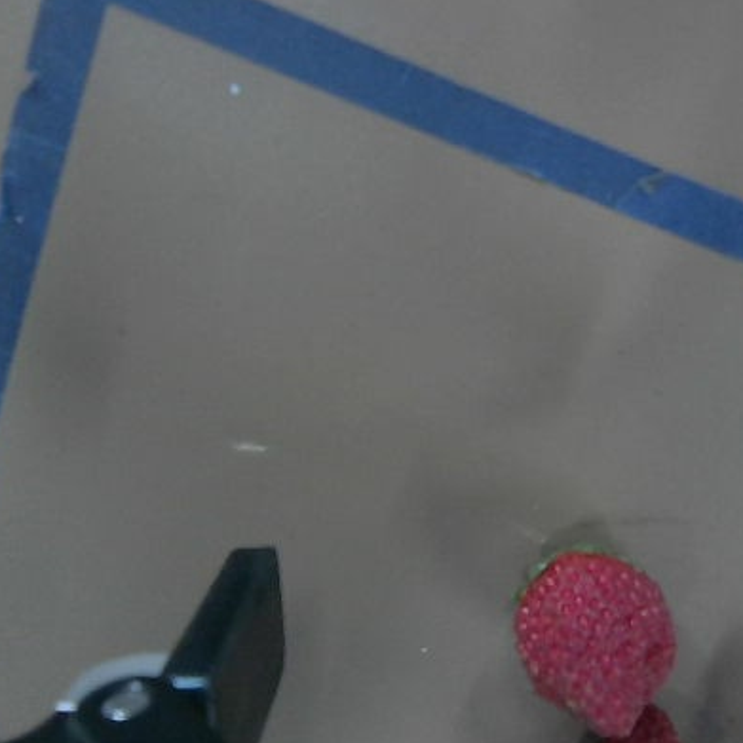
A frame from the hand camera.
object width the red berry seen at (593, 622) (centimeters)	3.0
estimated depth of the red berry seen at (593, 622) (centimeters)	16.3
